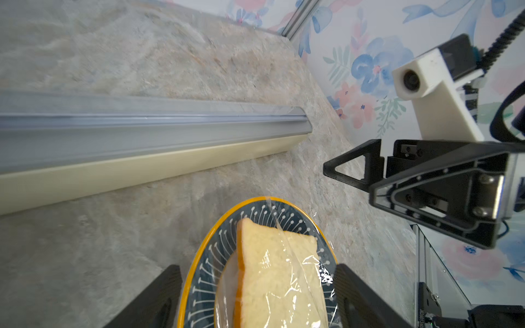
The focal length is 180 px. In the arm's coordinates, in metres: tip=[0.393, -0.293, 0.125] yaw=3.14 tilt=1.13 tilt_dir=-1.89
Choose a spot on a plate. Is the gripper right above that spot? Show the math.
Plate: at (261, 208)
Going straight down, the gripper lands at: (205, 279)
Gap right in the image ≈ 0.054 m
Gap up in the image ≈ 0.066 m
Image right, in the arm's axes = (cos(yaw), sin(yaw)) = (cos(3.14), sin(3.14)) = (-1.000, 0.002)
Image up, in the arm's axes = (-sin(yaw), cos(yaw)) = (-0.002, -1.000)
Move = gap right * image right + gap up * image up = 0.054 * (-1.000, 0.002) + 0.066 * (-0.002, -1.000) = (-0.054, -0.066) m
Target = tip + move = (0.393, -0.293) + (-0.054, -0.066) = (0.339, -0.359) m
Distance to move = sqrt((-0.054)^2 + (-0.066)^2) = 0.085 m
Lined up (within 0.02 m)? 0.085 >= 0.02, so no
